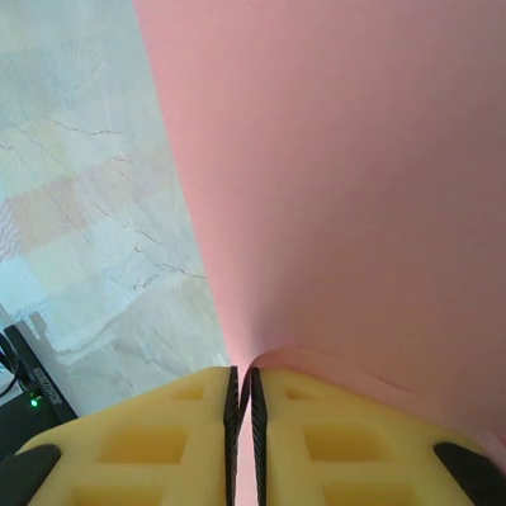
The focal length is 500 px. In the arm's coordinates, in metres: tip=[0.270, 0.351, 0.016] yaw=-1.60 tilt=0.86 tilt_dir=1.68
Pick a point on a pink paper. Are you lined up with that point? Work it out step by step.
Pink paper: at (402, 84)
Where the gripper would land if lowered straight down: (275, 368)
Offset right in the picture ≈ 0.018 m
Offset up in the picture ≈ 0.062 m
Picture right, in the arm's axes = (cos(yaw), sin(yaw)) = (cos(-1.60), sin(-1.60)) = (-0.029, -1.000)
Picture up, in the arm's axes = (-sin(yaw), cos(yaw)) = (1.000, -0.029)
Move = offset right * picture right + offset up * picture up = 0.018 * (-0.029, -1.000) + 0.062 * (1.000, -0.029) = (0.061, -0.020) m
Target = tip + move = (0.270, 0.351) + (0.061, -0.020) = (0.331, 0.331) m
Distance to move = sqrt(0.061^2 + (-0.020)^2) = 0.064 m
Lined up (within 0.02 m)? 0.064 >= 0.02, so no
